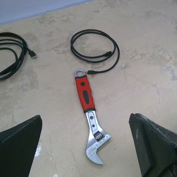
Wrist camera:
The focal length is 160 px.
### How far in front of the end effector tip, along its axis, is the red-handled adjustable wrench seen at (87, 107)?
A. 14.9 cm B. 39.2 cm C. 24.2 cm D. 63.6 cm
A

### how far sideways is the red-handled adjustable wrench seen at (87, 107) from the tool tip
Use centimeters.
Left: 1.4 cm.

